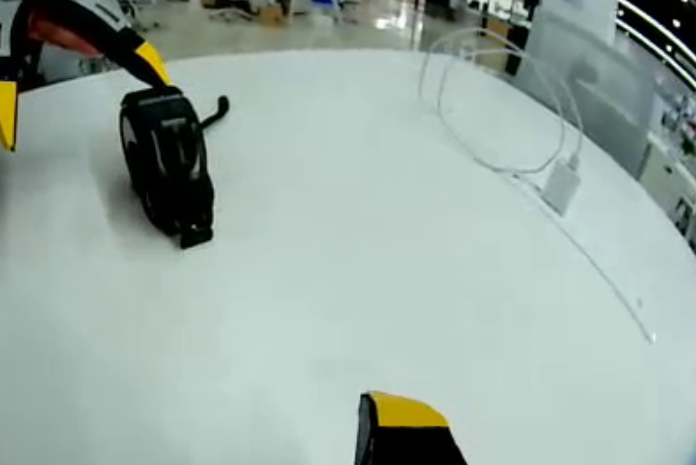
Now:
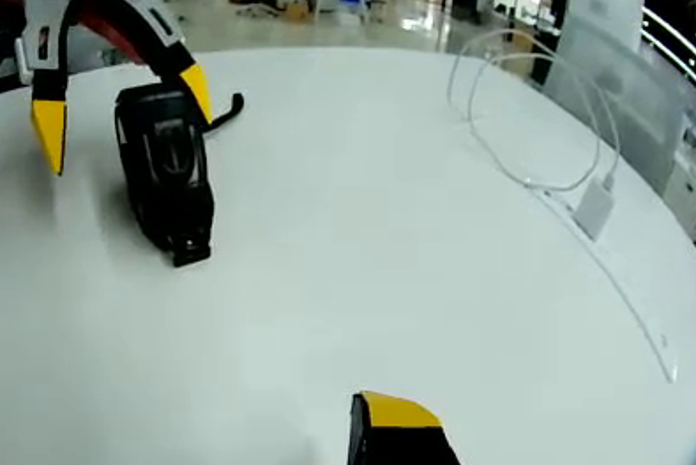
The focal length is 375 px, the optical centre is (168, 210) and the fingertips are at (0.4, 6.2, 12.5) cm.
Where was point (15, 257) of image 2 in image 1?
[23, 253]
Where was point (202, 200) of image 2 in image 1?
[203, 189]
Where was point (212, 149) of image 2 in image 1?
[210, 144]
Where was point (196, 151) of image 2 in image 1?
[198, 145]
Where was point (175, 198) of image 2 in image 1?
[179, 187]
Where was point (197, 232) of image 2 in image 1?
[200, 217]
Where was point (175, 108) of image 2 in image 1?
[179, 108]
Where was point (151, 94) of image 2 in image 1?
[153, 97]
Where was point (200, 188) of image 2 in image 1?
[201, 178]
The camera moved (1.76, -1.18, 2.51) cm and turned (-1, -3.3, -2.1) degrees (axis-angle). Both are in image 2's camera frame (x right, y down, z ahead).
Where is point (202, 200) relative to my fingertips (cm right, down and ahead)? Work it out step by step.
Match in image 1: (203, 189)
Lens distortion: small
Corrected for the turn = (203, 189) rotated by (1, 3.3, 2.1) degrees = (226, 184)
Shift in x = 226 - 202 = 24 px
Pixels from centre = 226 - 168 = 58 px
Depth = (focal length * move right - pixels from centre * move ahead) / shift = (375 * 1.76 - 58 * 2.51) / 24 = (660 - 145.58) / 24 = 514.42 / 24 = 21.4 cm
Right of the camera = (x - centre x) * depth / focal length = (202 - 168) * 21.4 / 375 = 1.9 cm
Down from the camera = (y - centre y) * depth / focal length = (200 - 210) * 21.4 / 375 = -0.6 cm
Offset = (right, down, depth) - fingertips = (1.9, -0.6, 21.4) - (0.4, 6.2, 12.5) = (1.5, -6.8, 8.9) cm
Between the fingers? no
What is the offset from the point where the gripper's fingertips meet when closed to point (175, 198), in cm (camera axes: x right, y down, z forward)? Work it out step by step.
Match in image 1: (179, 187)
Lens distortion: small
Corrected for the turn = (179, 187) rotated by (1, 3.3, 2.1) degrees = (202, 181)
Shift in x = 202 - 175 = 27 px
Pixels from centre = 202 - 168 = 34 px
Depth = (focal length * move right - pixels from centre * move ahead) / shift = (375 * 1.76 - 34 * 2.51) / 27 = (660 - 85.34) / 27 = 574.66 / 27 = 21.3 cm
Right of the camera = (x - centre x) * depth / focal length = (175 - 168) * 21.3 / 375 = 0.4 cm
Down from the camera = (y - centre y) * depth / focal length = (198 - 210) * 21.3 / 375 = -0.7 cm
Offset = (right, down, depth) - fingertips = (0.4, -0.7, 21.3) - (0.4, 6.2, 12.5) = (0.0, -6.9, 8.8) cm
Between the fingers? no
